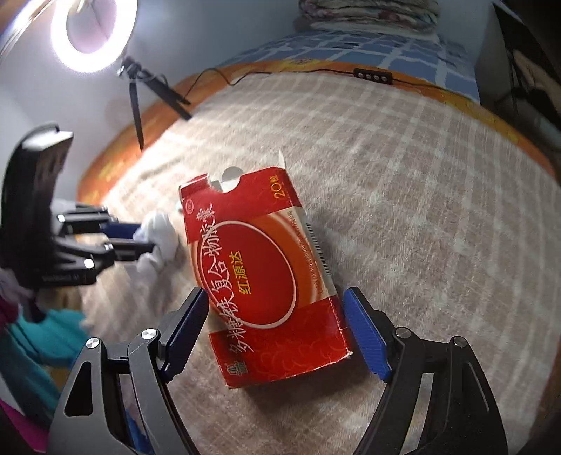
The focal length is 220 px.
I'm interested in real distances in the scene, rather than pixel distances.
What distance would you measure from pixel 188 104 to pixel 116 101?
0.443 m

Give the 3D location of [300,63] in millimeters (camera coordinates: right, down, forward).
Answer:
(56, -388, 382)

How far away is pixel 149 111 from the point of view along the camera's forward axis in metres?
0.569

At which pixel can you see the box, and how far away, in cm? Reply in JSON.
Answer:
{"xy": [259, 276], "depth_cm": 12.2}

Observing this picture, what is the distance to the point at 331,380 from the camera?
0.108m

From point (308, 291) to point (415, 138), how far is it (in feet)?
0.662

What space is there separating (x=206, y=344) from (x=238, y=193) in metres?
0.114

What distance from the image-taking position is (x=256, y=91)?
0.319 m

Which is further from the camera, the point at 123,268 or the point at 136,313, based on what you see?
the point at 123,268

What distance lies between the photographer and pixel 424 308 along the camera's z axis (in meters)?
0.114

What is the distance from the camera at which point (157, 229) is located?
17.0cm

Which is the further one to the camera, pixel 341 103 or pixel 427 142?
pixel 341 103

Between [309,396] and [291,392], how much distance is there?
1.2 cm

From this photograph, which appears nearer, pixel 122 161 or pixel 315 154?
pixel 315 154

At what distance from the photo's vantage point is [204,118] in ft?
1.059

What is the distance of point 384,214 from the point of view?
154mm

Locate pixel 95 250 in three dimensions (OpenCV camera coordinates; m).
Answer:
(-0.143, 0.014, 0.126)

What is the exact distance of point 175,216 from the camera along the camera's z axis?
21.5 centimetres
